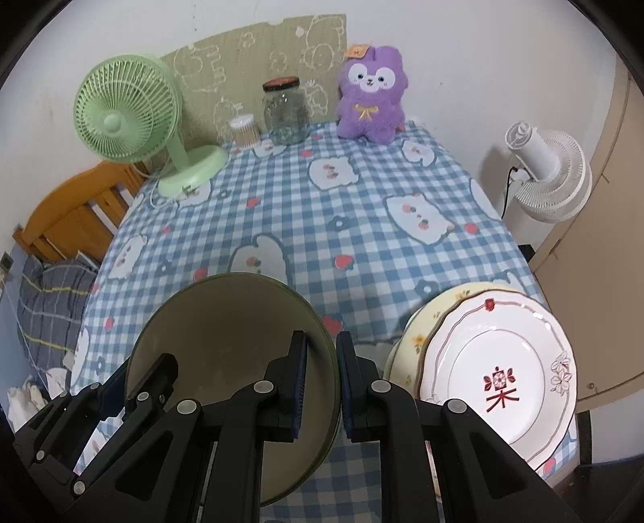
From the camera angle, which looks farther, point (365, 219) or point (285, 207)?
point (285, 207)

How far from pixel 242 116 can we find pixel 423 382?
552 millimetres

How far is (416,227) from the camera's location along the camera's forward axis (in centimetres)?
30.6

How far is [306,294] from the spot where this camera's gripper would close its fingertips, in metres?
0.142

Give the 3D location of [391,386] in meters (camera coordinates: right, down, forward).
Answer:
(0.024, 0.038, 0.076)

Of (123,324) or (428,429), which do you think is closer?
(428,429)

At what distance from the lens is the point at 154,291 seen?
0.294 meters

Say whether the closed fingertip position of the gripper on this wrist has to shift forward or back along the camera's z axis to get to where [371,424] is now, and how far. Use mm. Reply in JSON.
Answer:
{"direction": "back", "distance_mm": 64}

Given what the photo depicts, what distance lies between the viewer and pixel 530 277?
0.245 meters

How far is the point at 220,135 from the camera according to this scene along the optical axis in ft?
1.625

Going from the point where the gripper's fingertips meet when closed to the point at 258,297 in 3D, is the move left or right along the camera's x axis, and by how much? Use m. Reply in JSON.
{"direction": "left", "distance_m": 0.035}

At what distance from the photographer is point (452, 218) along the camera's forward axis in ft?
1.019

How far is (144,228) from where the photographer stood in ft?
1.214

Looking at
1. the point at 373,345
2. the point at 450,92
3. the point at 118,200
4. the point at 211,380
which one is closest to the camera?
the point at 211,380

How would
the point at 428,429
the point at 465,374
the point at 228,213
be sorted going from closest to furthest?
1. the point at 428,429
2. the point at 465,374
3. the point at 228,213

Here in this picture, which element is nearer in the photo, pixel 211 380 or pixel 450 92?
pixel 211 380

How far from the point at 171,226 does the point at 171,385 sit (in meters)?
0.338

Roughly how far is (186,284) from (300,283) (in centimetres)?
15.6

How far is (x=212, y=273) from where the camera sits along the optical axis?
0.298 metres

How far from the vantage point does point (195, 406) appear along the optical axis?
0.066 metres

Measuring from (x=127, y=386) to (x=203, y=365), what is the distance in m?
0.055

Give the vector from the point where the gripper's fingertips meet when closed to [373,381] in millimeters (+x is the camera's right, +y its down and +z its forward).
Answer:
(18, 0, -49)

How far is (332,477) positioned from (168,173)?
23.53 inches

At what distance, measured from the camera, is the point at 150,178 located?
0.488 meters

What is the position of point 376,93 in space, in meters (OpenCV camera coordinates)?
(0.105, -0.338, 0.360)

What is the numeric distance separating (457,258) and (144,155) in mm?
519

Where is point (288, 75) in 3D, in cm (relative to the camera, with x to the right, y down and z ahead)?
(-6.6, -42.8, 39.6)
